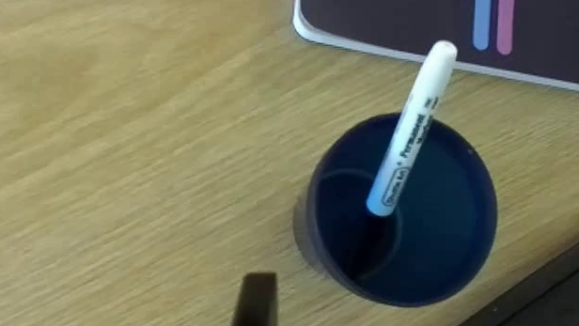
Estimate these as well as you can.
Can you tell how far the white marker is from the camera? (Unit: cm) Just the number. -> 25.1
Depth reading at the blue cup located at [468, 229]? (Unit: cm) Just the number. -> 26.7
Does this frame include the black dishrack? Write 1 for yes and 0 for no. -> 0
